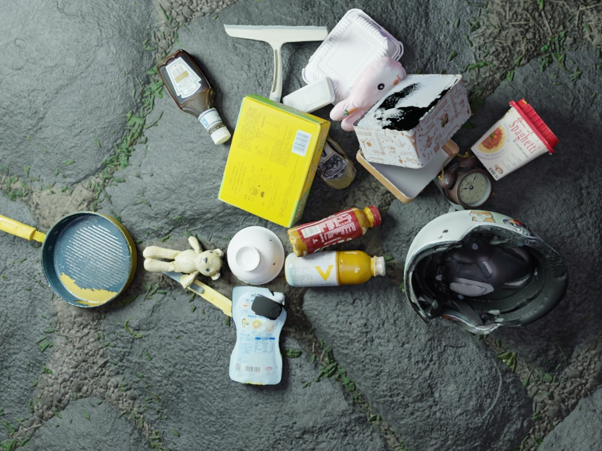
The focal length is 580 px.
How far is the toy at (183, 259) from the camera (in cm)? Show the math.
Endpoints: (145, 270), (223, 252)
Physical size ≈ 15.8 cm
Apparent size = √((223 - 145)² + (270 - 252)²) = 80 px
Depth = focal length · physical size / apparent size = 580 · 15.8 / 80 = 114.5 cm
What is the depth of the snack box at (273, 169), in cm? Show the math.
Endpoints: (288, 106), (254, 214)
Physical size ≈ 21.4 cm
Apparent size = √((288 - 254)² + (214 - 106)²) = 113 px
Depth = focal length · physical size / apparent size = 580 · 21.4 / 113 = 109.8 cm
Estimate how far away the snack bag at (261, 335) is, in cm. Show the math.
Endpoints: (260, 287), (256, 385)
Physical size ≈ 19.5 cm
Apparent size = √((260 - 256)² + (385 - 287)²) = 98 px
Depth = focal length · physical size / apparent size = 580 · 19.5 / 98 = 115.4 cm
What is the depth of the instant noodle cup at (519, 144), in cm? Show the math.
Endpoints: (484, 167), (542, 119)
Physical size ≈ 13.5 cm
Apparent size = √((542 - 484)² + (167 - 119)²) = 75 px
Depth = focal length · physical size / apparent size = 580 · 13.5 / 75 = 104.4 cm
